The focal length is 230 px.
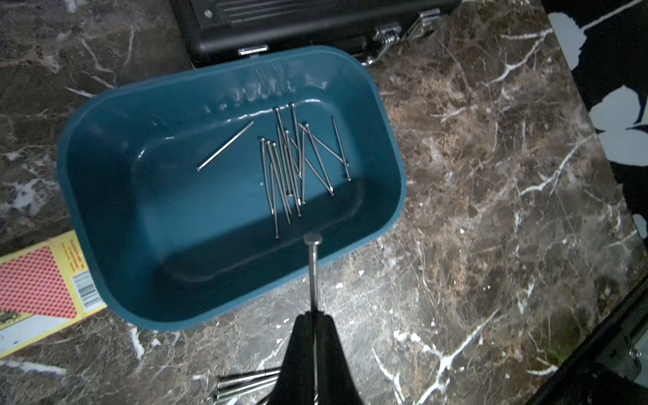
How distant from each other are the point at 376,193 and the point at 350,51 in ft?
0.513

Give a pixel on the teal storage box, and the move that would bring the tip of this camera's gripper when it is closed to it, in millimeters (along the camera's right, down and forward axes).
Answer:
(104, 195), offset (-172, -51, 87)

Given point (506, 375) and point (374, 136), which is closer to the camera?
point (374, 136)

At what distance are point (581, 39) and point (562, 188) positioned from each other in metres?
0.267

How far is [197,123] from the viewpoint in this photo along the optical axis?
22.4 cm

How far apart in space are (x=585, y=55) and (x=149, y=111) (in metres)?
0.664

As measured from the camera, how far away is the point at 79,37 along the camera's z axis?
210mm

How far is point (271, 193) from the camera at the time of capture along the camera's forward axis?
0.239m

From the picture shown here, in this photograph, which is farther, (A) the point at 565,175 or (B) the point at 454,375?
(A) the point at 565,175

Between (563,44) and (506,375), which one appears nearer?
(506,375)

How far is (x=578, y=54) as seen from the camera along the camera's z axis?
1.302 ft

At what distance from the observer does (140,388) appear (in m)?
0.200

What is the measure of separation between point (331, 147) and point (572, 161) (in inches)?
15.73

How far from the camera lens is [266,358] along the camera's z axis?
22.7cm

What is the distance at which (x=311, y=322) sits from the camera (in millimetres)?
86

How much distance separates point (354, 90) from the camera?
0.731 ft

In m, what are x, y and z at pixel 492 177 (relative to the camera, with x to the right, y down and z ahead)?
(0.243, -0.026, 0.316)

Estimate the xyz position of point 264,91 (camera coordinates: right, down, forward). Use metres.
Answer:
(-0.054, -0.097, 0.225)
